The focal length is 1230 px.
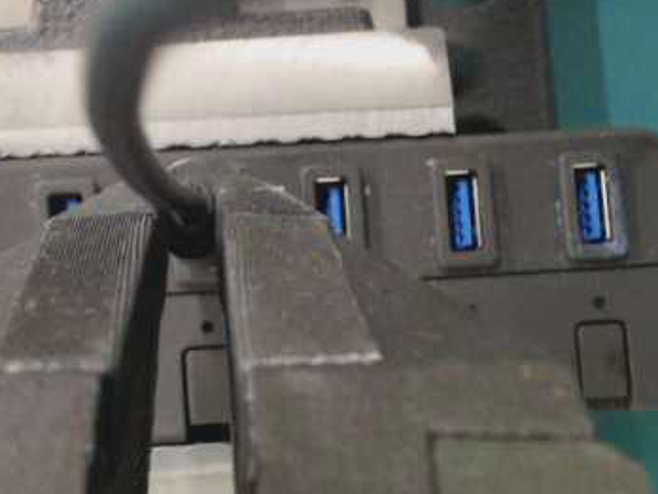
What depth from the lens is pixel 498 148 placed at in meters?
0.200

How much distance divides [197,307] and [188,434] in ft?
0.064

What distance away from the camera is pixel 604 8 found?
0.857ft

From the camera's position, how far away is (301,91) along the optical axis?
19.6 cm

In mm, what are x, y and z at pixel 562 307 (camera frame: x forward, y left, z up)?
(199, -37, -9)

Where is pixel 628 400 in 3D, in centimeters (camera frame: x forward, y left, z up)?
(20.0, -4.7, -2.4)

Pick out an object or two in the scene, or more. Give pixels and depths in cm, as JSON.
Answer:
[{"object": "fixed hub", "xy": [638, 284], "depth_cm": 20.1}]

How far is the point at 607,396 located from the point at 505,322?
0.065ft

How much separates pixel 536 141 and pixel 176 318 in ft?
0.211

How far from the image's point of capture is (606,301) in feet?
0.657

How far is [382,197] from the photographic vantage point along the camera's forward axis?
19.6cm

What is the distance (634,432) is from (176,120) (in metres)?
0.120

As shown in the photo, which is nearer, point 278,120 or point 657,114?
point 278,120

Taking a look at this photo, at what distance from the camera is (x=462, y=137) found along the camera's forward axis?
200 mm

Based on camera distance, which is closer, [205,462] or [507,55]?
[205,462]

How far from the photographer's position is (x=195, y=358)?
19.0cm

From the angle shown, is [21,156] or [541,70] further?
[541,70]

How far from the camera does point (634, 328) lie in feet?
0.657
